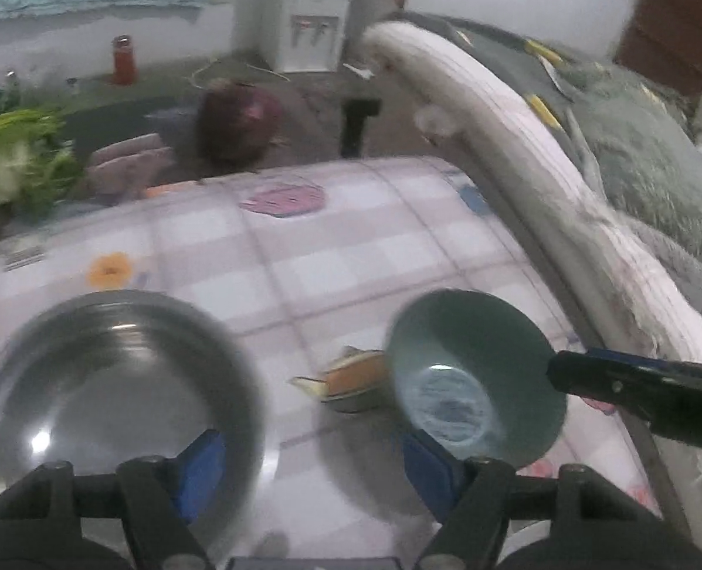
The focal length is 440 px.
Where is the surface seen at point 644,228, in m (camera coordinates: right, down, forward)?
(0.299, -0.066, 0.370)

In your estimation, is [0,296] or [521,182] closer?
[0,296]

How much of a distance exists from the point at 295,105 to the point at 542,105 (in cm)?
33.8

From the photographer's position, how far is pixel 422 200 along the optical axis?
409 millimetres

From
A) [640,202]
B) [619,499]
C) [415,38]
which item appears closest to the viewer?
[619,499]

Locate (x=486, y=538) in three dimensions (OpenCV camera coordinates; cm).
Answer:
(2.4, 4.3, 6.4)

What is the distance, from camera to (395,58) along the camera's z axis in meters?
0.569

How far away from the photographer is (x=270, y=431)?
19.4 centimetres

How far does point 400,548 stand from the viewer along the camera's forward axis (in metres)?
0.209

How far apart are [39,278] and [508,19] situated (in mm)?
2362

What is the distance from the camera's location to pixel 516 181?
16.73 inches

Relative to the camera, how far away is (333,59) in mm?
1673

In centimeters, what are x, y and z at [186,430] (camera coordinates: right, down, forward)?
(-9.3, 8.1, 22.4)

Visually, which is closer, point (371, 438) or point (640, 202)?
point (371, 438)

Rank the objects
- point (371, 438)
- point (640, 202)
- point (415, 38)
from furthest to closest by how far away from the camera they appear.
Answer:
point (415, 38) > point (640, 202) > point (371, 438)

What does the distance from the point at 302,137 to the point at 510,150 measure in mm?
255

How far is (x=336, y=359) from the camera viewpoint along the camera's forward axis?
280mm

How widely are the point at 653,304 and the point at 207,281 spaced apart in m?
0.366

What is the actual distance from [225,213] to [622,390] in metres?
0.310

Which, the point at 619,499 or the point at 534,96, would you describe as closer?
the point at 619,499

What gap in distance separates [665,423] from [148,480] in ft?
0.521

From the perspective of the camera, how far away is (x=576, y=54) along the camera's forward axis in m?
0.684

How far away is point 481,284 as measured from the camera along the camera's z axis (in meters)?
0.350
